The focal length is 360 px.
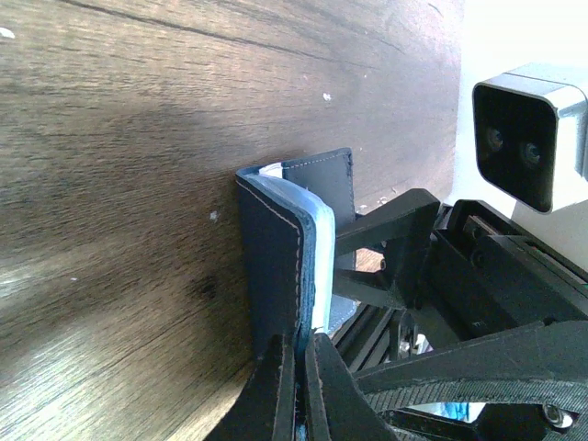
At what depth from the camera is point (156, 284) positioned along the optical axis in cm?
11.8

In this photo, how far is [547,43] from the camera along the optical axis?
54.9cm

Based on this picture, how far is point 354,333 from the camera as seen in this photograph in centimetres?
29.1

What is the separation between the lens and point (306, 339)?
85 millimetres

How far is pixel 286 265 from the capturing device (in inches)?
4.04

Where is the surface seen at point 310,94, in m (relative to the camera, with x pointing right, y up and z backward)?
(0.007, 0.068, -0.189)

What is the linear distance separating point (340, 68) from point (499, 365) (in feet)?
0.586

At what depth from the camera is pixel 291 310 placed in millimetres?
97

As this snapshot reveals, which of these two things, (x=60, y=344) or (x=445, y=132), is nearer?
(x=60, y=344)

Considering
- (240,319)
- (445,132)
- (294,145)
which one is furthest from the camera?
(445,132)

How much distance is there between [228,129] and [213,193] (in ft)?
0.085

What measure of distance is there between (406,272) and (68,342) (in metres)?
0.148

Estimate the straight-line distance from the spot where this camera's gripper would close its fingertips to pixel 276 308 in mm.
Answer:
24

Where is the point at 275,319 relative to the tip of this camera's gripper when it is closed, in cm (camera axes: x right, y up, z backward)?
(-0.8, 0.3, -2.5)

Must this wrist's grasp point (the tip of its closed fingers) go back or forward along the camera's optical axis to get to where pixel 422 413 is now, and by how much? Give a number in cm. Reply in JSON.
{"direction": "forward", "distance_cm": 2.5}

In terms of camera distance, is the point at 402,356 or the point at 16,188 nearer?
the point at 16,188

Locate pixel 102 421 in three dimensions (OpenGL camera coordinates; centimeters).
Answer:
(-5.8, -5.9, -10.6)

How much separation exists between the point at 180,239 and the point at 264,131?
2.45 inches

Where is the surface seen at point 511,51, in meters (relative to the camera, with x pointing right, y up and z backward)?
(0.344, 0.277, -0.573)

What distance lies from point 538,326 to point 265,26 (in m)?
0.149

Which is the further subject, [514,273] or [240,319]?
[240,319]

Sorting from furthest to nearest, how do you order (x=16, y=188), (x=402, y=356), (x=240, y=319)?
1. (x=402, y=356)
2. (x=240, y=319)
3. (x=16, y=188)

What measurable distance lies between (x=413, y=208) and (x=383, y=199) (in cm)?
14.2

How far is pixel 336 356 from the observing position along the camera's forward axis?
0.252ft

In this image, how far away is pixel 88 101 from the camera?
9.3 cm

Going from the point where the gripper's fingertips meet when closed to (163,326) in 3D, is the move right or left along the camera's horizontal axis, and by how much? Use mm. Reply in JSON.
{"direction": "left", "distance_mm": 46}

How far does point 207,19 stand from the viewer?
0.124m
